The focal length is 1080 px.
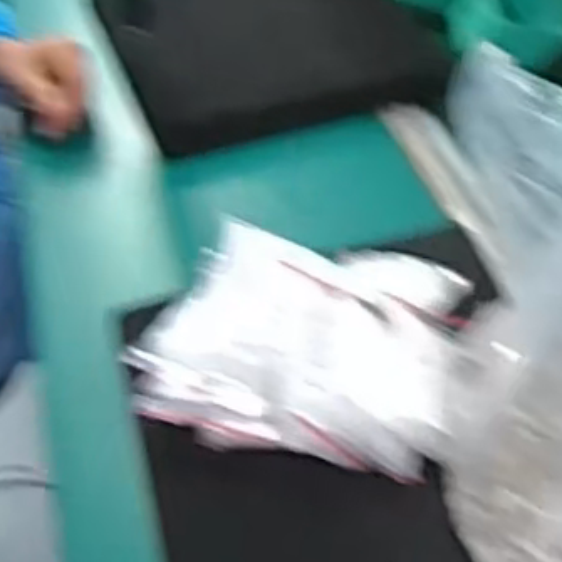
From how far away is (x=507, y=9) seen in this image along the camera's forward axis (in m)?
0.928

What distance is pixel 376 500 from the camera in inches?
22.20

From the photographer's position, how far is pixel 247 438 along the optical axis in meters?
0.593

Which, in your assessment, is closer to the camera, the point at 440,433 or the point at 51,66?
the point at 440,433

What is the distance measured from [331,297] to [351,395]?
69mm

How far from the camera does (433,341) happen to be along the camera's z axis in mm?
604

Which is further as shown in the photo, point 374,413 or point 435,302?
point 435,302

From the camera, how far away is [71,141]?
2.893ft

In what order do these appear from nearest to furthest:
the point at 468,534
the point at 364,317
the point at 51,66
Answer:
1. the point at 468,534
2. the point at 364,317
3. the point at 51,66

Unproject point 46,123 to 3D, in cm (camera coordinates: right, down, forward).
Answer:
(-19.1, -12.9, 87.7)

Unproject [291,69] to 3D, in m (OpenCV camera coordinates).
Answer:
(0.009, -0.181, 0.910)

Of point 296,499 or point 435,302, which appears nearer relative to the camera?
point 296,499

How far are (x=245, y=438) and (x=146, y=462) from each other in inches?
2.27

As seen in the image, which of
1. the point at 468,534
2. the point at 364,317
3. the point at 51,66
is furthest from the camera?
the point at 51,66

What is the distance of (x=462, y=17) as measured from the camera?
3.059 feet

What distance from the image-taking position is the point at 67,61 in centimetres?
88.5

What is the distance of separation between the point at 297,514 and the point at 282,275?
136 millimetres

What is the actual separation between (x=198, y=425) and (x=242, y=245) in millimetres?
108

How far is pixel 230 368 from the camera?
0.586 meters

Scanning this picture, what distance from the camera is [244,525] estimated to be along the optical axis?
564 mm

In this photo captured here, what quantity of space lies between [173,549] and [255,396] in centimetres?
8.8

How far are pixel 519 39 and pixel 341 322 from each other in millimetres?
394

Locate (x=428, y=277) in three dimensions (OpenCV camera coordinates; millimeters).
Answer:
(90, -2, 654)
